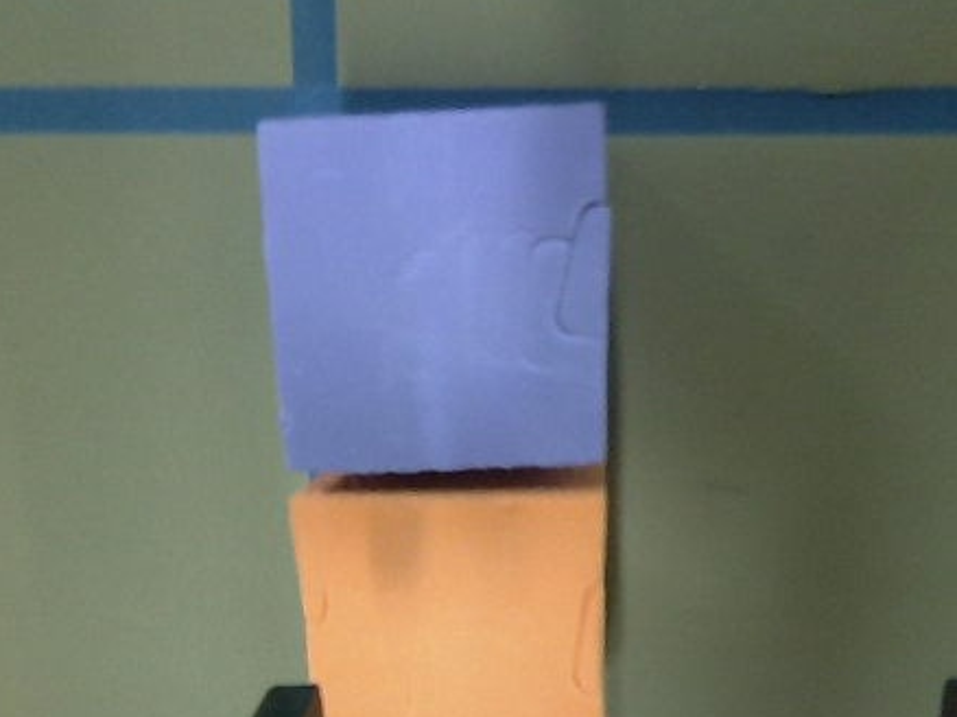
* **width of the purple block at [435, 241]:** 2.1 in
* **true distance the orange block at [449, 584] to the purple block at [435, 241]:** 2.2 in
* **estimated depth of the orange block at [449, 584]:** 6.8 in
